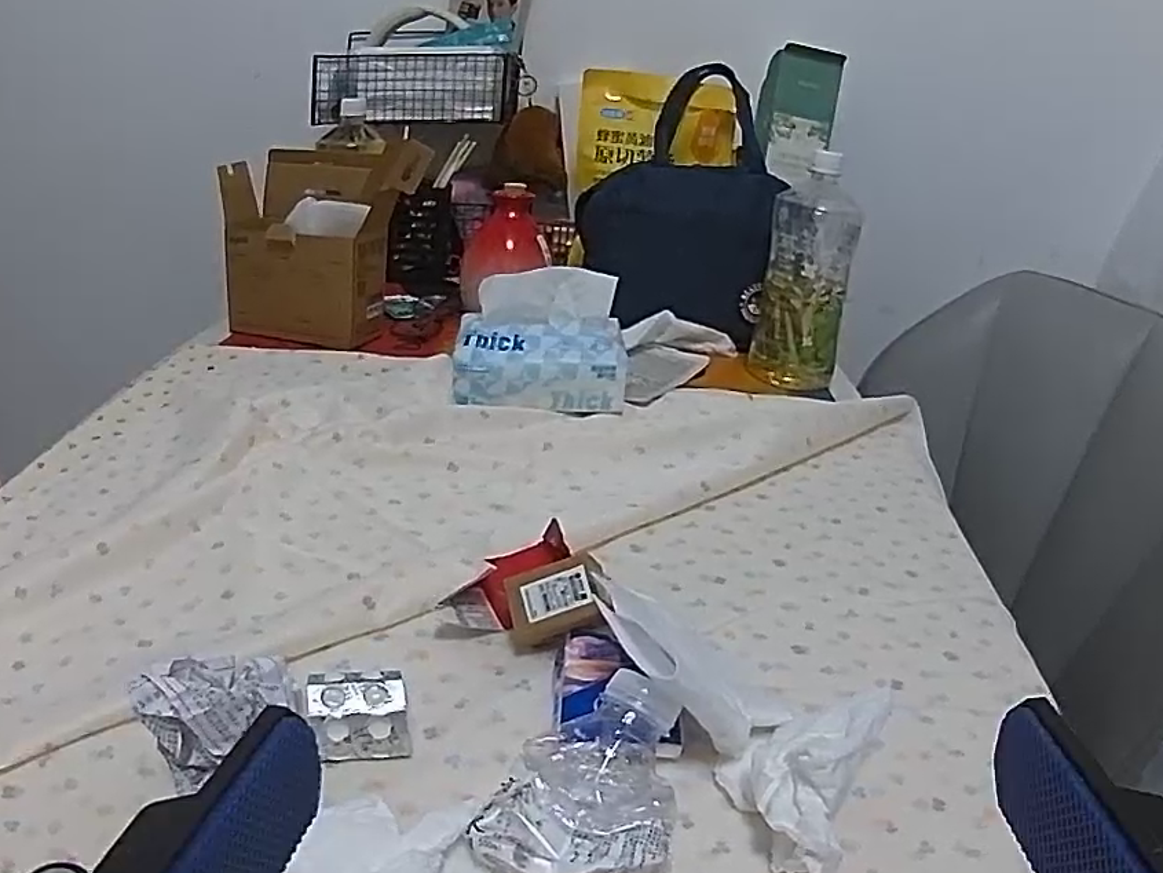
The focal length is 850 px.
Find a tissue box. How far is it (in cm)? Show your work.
Pixel: (538, 364)
Edge pixels: (459, 331), (623, 346)
Size in the image = √((623 - 459)² + (346 - 331)²) = 165 px
True size ≈ 13.3 cm
Distance from the camera = focal length × true size / size in the image = 850 × 13.3 / 165 = 68.5 cm
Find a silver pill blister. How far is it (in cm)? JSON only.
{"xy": [359, 715], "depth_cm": 32.5}
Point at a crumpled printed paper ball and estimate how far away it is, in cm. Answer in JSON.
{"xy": [201, 708], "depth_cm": 27.4}
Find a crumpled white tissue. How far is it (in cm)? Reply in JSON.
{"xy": [814, 784], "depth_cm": 33.2}
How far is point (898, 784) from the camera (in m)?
0.363
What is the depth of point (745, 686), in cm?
40.0
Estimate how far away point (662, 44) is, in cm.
107.5
